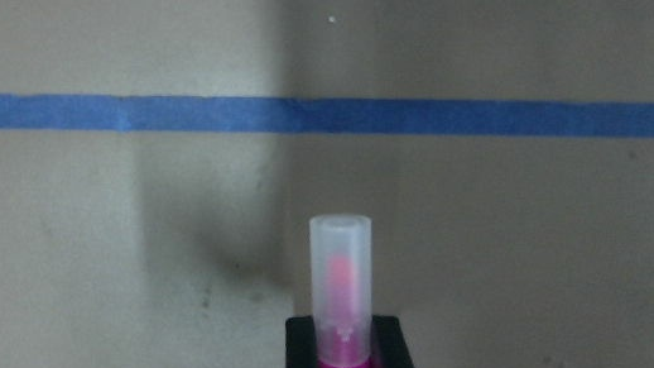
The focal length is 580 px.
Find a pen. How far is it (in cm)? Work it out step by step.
Position in the image: (338, 237)
Opposite edges: (315, 330), (368, 329)
Apparent size = sqrt((368 - 315)^2 + (330 - 329)^2) = 53 px
Physical size ≈ 1.3 cm
Depth = focal length * physical size / apparent size = 580 * 1.3 / 53 = 14.2 cm
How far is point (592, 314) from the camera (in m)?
0.189
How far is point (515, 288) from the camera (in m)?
0.187
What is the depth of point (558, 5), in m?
0.176
